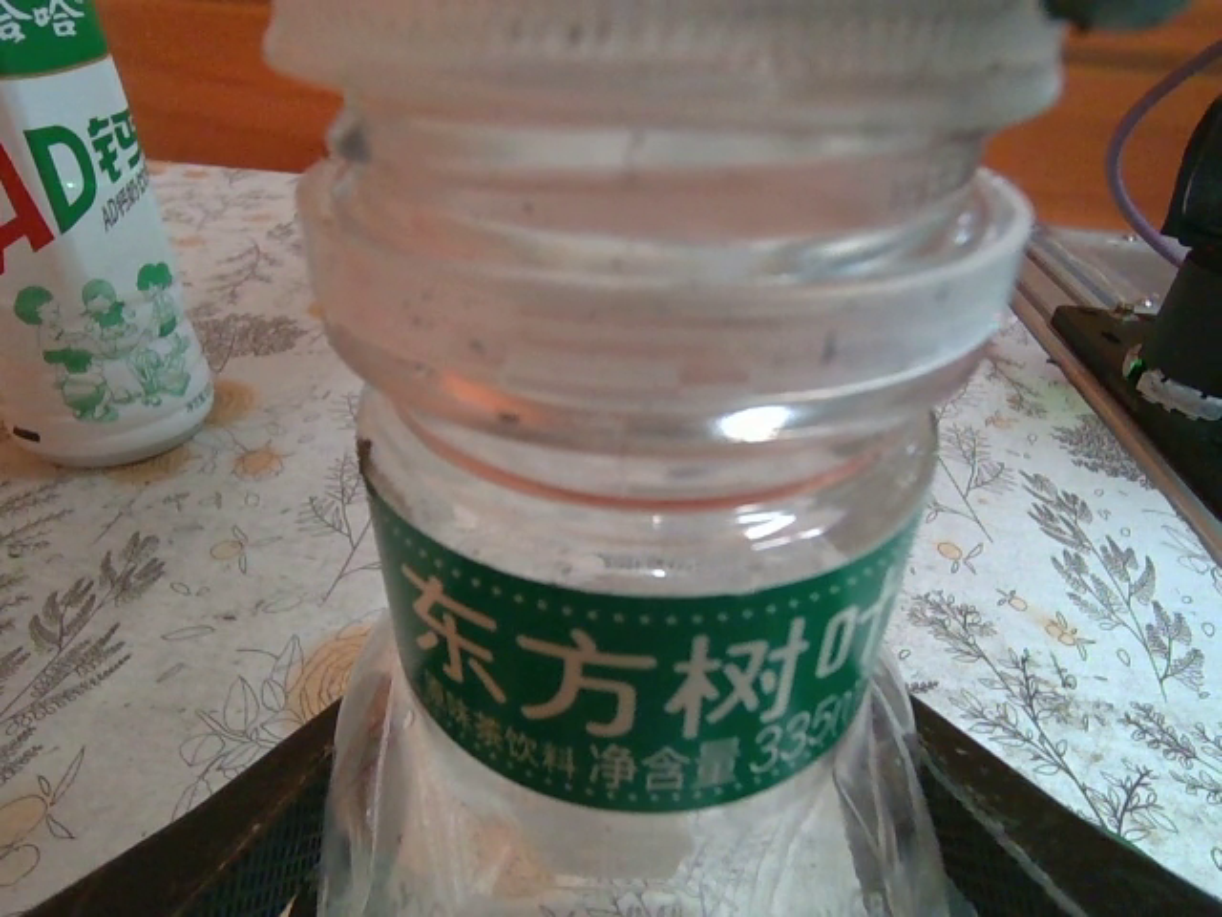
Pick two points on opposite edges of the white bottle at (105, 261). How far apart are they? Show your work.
Actual size ≈ 13.3 cm
Edge pixels: (105, 44), (105, 465)
Size in the image = 465 − 44 = 421 px
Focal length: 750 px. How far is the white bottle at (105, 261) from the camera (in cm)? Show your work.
Distance from the camera = focal length × actual size ÷ size in the image = 750 × 13.3 ÷ 421 = 23.7 cm
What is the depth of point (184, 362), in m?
0.267
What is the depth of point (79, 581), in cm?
21.6
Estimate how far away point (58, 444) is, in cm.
25.1
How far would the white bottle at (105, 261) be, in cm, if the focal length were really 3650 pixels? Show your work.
Distance from the camera = focal length × actual size ÷ size in the image = 3650 × 13.3 ÷ 421 = 115.3 cm
